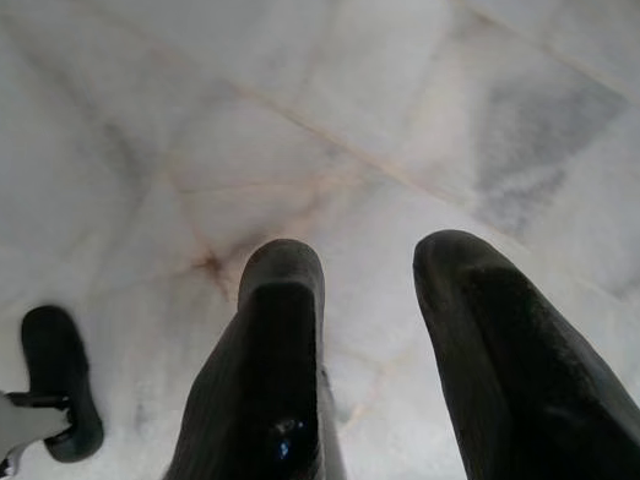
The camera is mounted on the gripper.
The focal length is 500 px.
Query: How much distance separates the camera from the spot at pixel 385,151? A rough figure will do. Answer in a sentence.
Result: Judging by eye, the spot at pixel 385,151 is 65 centimetres from the camera.
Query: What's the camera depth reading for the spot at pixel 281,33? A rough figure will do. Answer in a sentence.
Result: The spot at pixel 281,33 has a depth from the camera of 66 centimetres.
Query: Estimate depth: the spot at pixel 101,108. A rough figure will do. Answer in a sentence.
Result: Looking through the camera, the spot at pixel 101,108 is about 64 centimetres away.
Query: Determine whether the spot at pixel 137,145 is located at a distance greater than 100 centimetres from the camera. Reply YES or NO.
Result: NO.
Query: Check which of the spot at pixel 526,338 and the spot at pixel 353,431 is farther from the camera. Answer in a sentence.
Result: Measured from the camera, the farther of the spot at pixel 526,338 and the spot at pixel 353,431 is the spot at pixel 353,431.
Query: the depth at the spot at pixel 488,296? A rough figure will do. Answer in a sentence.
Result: The scene depth at the spot at pixel 488,296 is 7 centimetres.
